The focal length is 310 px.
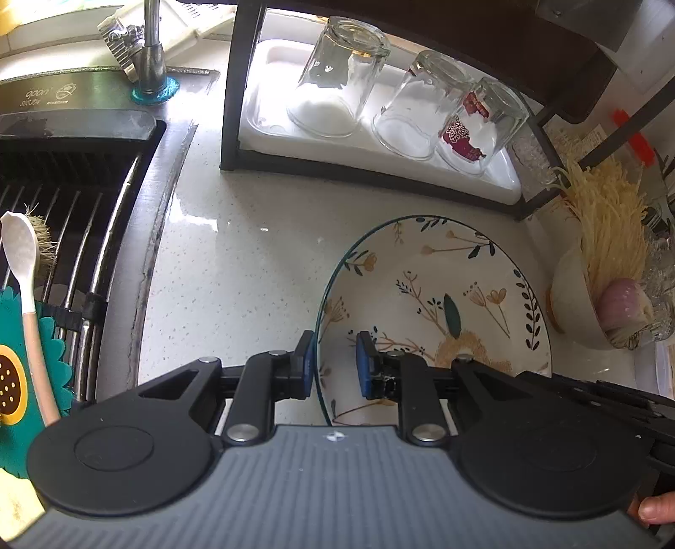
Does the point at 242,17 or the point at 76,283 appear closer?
the point at 242,17

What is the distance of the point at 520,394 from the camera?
7.3cm

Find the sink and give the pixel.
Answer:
(63, 178)

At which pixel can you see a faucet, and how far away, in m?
(150,51), 0.171 m

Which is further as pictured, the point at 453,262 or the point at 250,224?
the point at 453,262

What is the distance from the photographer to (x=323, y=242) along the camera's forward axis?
20.5 cm

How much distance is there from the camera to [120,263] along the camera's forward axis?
0.156 m

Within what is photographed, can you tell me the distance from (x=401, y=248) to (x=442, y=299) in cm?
4.7

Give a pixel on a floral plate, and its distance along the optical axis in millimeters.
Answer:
(443, 275), 218 millimeters

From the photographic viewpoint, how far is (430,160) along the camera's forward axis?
26.3cm

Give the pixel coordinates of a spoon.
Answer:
(25,270)

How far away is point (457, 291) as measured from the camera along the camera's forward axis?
22.0 cm

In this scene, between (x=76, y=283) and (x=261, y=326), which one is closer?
(x=261, y=326)

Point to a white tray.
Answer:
(380, 148)

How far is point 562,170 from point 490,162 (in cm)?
7.8

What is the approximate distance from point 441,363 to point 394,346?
0.118 ft

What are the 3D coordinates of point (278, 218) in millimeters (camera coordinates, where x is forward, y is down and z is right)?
(201, -31, -38)

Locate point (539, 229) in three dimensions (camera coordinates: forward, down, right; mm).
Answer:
(307, -41, 231)

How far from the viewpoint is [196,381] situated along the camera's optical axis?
0.256 feet

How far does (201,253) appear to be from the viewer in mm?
176

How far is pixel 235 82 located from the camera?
0.138 meters

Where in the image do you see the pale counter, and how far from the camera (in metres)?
[236,262], 0.182 metres

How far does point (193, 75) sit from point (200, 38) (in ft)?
0.136
